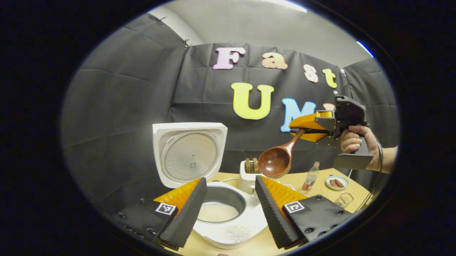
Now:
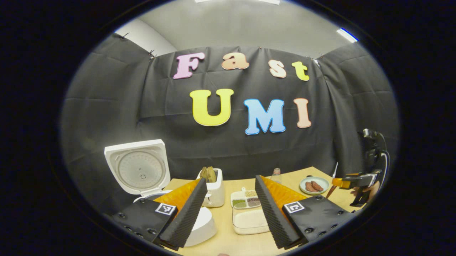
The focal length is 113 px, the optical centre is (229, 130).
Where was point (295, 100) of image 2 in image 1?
[324, 104]
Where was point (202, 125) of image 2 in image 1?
[241, 117]
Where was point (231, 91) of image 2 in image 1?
[272, 89]
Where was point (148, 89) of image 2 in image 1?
[184, 75]
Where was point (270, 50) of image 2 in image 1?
[304, 55]
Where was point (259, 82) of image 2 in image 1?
[295, 83]
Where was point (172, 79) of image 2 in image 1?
[211, 68]
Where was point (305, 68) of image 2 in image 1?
[333, 76]
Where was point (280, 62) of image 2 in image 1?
[313, 68]
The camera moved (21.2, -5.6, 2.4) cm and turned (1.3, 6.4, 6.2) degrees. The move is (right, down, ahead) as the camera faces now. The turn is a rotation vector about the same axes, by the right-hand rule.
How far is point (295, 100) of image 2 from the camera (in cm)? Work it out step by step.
Same point in image 1: (324, 104)
Lens distortion: too large to triangulate
Depth ≈ 91.5 cm
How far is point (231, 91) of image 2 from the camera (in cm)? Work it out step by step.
Same point in image 1: (272, 89)
Lens distortion: too large to triangulate
Depth ≈ 91.2 cm
